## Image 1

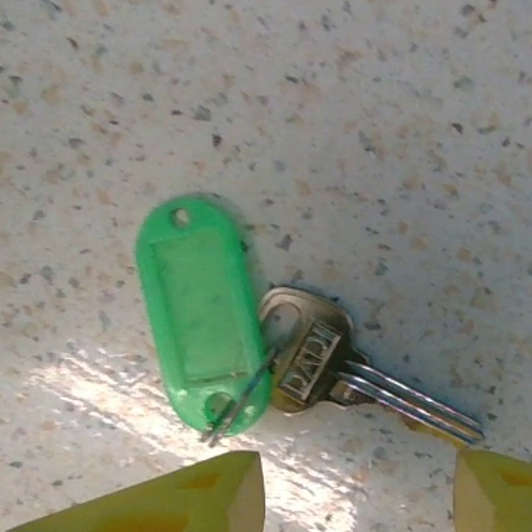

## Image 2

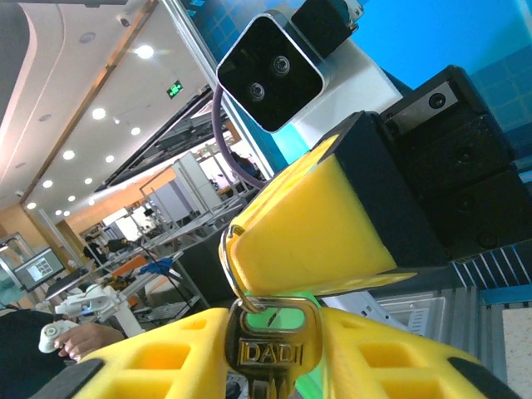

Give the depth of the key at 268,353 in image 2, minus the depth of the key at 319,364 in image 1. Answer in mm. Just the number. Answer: -36
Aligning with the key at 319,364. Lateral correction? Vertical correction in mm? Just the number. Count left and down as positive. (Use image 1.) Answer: [8, -3]
